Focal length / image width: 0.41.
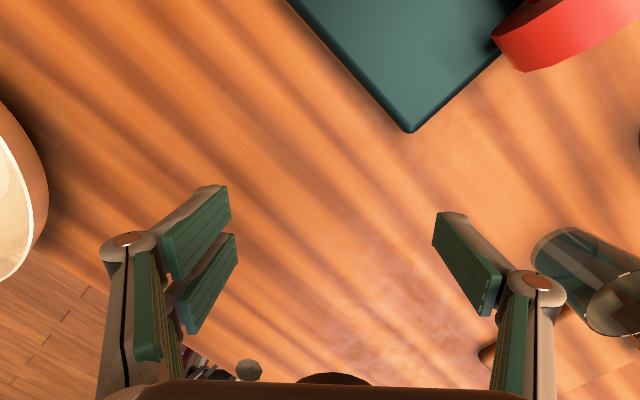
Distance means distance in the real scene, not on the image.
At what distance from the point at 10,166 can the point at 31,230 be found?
82 mm

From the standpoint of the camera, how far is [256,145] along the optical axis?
0.259 meters

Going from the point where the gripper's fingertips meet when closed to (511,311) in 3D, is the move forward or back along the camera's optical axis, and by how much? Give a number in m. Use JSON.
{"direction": "back", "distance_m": 0.055}

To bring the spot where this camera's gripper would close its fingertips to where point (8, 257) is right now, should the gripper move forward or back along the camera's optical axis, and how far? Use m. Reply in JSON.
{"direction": "forward", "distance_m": 0.148}

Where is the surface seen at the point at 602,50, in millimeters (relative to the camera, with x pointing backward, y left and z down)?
(-219, -223, -118)

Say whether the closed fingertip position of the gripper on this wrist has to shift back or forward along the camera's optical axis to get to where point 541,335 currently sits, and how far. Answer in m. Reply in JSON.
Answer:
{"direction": "back", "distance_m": 0.060}

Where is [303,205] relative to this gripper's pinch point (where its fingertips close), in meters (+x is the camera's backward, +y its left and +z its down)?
(-0.149, 0.022, -0.011)

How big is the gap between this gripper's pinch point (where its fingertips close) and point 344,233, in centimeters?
16.2

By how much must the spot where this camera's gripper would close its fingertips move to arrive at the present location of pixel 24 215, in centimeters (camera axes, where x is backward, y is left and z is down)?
(-14.8, 30.3, -0.1)

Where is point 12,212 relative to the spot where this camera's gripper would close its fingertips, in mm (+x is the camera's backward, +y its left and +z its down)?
(-151, 319, -4)

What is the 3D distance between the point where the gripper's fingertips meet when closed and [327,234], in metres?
0.162

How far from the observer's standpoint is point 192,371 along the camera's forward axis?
1048mm

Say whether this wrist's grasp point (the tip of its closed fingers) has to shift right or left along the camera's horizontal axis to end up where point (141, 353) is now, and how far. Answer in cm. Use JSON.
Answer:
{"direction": "left", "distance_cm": 3.9}

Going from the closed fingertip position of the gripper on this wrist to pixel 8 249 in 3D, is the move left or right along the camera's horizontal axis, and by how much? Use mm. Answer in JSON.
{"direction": "left", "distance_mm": 328}

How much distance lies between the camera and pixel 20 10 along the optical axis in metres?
0.223

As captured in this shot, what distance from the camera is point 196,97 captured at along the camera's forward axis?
24.4 centimetres

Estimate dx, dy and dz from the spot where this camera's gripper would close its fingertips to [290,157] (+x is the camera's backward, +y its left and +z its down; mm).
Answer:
(-130, 34, -57)

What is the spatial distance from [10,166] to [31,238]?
84 mm

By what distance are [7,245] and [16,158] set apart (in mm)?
139

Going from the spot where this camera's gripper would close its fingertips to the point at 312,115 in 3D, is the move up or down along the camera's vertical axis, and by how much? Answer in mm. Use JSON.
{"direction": "up", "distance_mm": 92}
